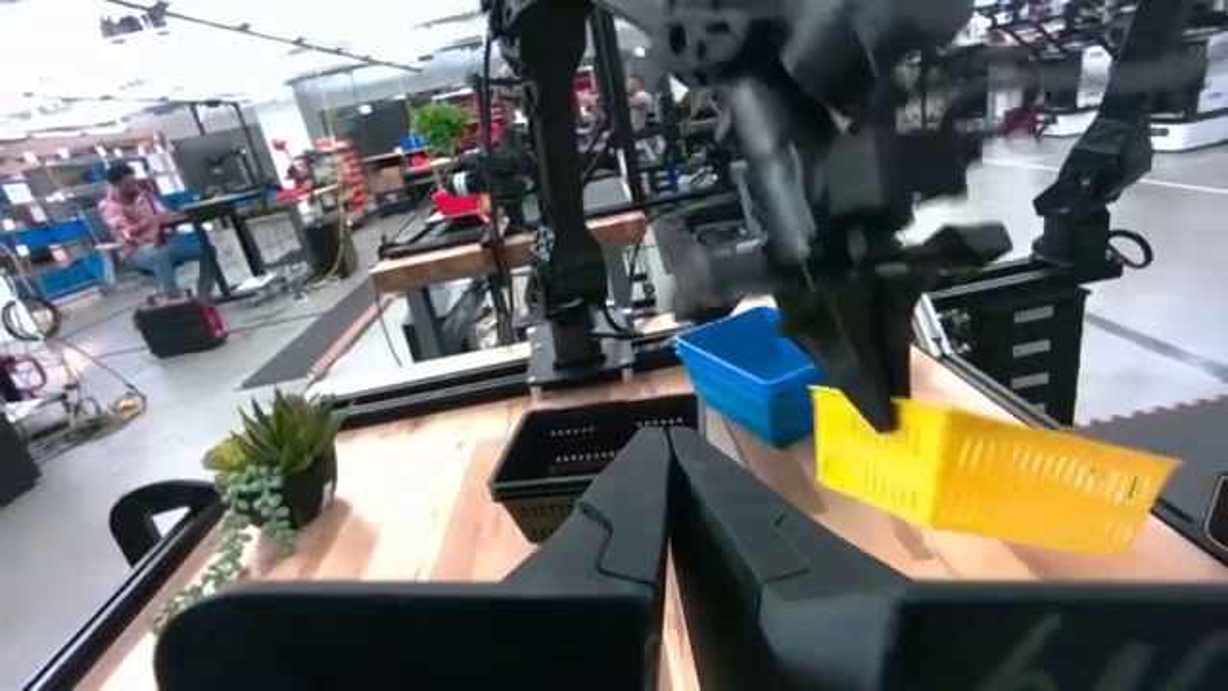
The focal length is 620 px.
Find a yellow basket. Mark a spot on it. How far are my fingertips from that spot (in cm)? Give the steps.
Where the fingertips would meet: pixel (675, 459), depth ≈ 11.0 cm
Yellow basket: pixel (969, 473), depth ≈ 27.8 cm
Forward = object depth - fingertip depth = 27.8 - 11.0 = 16.8 cm
Right of the fingertips ≈ 14.8 cm
Down from the fingertips ≈ 3.6 cm
Distance = √(forward² + right² + down²) = √(16.8² + 14.8² + 3.6²) = 22.7 cm
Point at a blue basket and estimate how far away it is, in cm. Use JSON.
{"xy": [753, 381], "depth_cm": 50.5}
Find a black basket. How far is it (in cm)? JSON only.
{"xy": [568, 440], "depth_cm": 54.0}
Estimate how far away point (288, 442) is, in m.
0.532
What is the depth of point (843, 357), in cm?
29.7
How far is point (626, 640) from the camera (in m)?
0.034
